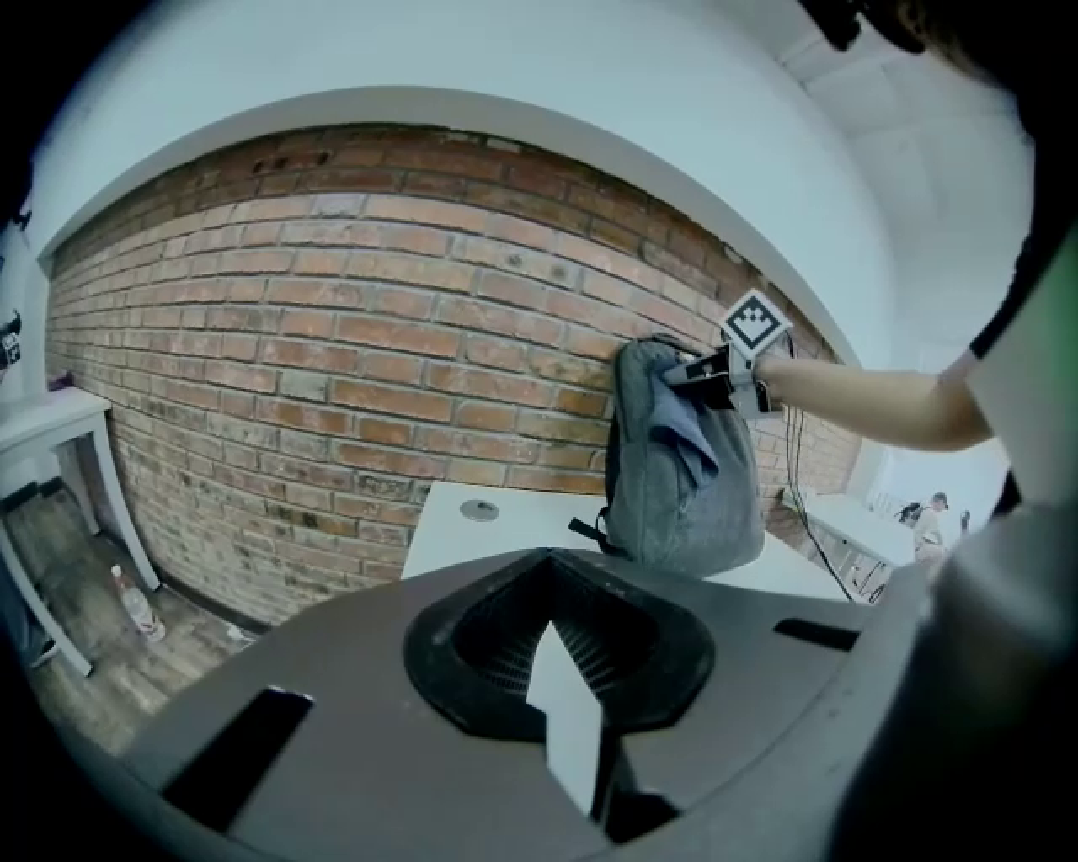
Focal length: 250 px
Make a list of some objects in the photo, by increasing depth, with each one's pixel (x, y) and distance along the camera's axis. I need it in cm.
1. gray backpack: [683, 478]; 30.1 cm
2. white table: [443, 537]; 33.0 cm

